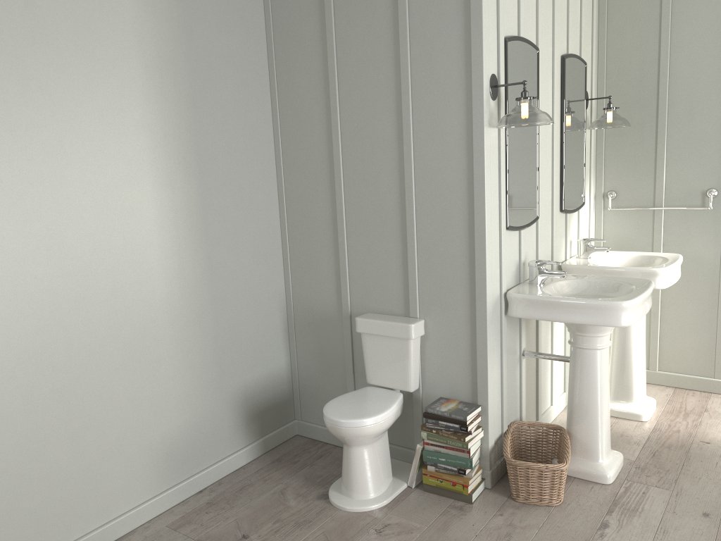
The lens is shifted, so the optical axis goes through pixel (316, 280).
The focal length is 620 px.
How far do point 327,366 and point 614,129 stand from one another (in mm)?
2351

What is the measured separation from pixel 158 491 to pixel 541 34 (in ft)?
9.34

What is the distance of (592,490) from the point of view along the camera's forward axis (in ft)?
9.26

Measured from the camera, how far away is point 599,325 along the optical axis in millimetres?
2619

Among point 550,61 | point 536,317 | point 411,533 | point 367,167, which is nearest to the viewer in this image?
point 411,533

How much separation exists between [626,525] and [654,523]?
0.12 metres

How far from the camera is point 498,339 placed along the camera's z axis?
9.45 feet

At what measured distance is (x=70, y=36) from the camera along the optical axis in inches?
93.9

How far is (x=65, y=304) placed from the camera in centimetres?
244

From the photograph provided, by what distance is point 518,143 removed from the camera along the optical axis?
2.88 m

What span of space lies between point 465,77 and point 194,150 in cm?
125

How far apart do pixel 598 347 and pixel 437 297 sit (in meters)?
0.76

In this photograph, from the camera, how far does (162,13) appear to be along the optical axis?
2712 millimetres

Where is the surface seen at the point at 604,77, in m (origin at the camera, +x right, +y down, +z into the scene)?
(1.79, -1.26, 3.87)

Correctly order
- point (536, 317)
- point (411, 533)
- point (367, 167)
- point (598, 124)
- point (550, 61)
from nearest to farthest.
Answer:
1. point (411, 533)
2. point (536, 317)
3. point (367, 167)
4. point (550, 61)
5. point (598, 124)

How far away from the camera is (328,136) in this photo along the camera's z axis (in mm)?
3104

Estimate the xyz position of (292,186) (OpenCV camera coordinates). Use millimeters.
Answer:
(-129, -499, 3306)

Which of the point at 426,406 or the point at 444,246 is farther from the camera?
the point at 426,406

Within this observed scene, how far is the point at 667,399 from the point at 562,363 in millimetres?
709

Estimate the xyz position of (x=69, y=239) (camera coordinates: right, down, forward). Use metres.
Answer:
(-0.97, -0.16, 2.43)

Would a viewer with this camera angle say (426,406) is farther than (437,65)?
Yes

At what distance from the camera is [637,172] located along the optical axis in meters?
3.86

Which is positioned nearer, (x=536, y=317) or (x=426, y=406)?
(x=536, y=317)
